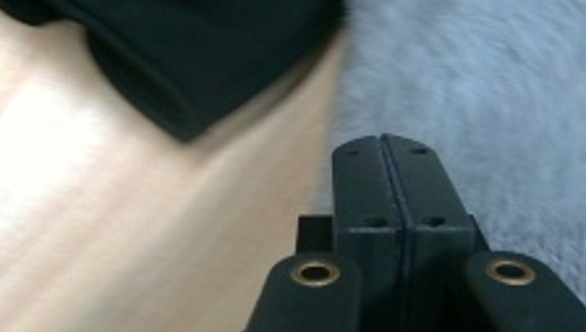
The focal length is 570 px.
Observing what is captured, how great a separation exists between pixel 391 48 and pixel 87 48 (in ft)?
0.280

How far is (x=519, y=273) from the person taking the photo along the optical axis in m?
0.075

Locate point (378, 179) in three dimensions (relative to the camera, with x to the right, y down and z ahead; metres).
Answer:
(0.015, 0.002, 0.100)

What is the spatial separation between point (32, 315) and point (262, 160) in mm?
70

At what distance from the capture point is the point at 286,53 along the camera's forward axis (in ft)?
0.551

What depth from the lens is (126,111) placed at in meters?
0.163

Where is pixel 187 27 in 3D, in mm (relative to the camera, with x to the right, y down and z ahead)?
(-28, -37, 159)

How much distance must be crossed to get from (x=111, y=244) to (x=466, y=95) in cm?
10.2

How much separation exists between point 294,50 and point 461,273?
109 mm

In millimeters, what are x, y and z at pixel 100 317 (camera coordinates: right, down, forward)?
(-46, 37, 140)

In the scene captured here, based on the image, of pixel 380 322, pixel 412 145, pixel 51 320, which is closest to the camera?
pixel 380 322

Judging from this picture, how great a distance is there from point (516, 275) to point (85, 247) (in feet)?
0.358

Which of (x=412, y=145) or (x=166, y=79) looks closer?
(x=412, y=145)

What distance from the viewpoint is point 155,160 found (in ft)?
0.522

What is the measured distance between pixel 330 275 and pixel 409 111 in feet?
0.279

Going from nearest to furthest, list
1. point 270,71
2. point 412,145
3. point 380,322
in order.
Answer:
point 380,322 < point 412,145 < point 270,71

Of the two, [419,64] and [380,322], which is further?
[419,64]

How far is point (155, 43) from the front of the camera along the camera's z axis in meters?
0.153

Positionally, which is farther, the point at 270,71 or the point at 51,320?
the point at 270,71

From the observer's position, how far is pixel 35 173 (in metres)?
0.151

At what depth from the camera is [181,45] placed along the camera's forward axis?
156mm

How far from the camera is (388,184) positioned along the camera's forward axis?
9.9cm

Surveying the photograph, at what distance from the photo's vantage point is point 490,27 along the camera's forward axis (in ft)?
0.526
